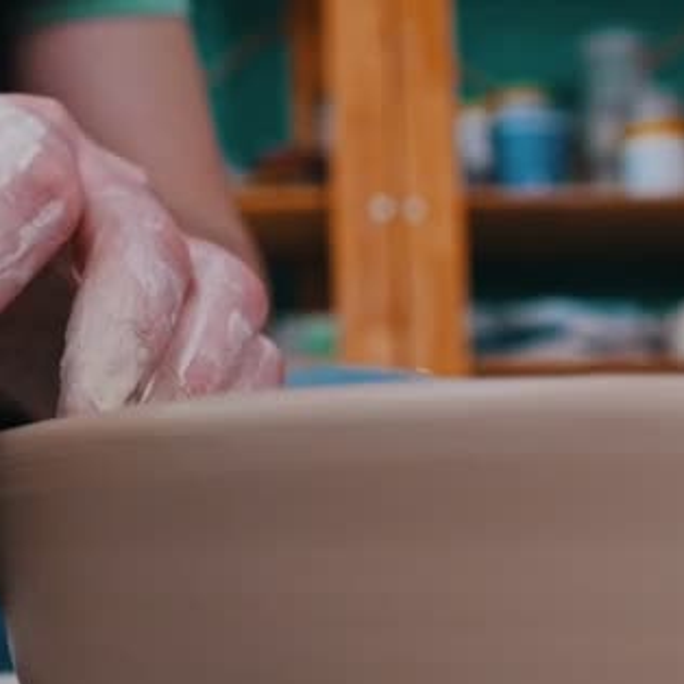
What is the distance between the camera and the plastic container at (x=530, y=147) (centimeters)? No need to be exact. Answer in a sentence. Measured from the camera, the plastic container at (x=530, y=147) is 220 cm away.
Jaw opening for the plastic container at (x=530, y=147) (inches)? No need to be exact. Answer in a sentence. The estimated width of the plastic container at (x=530, y=147) is 3 in.
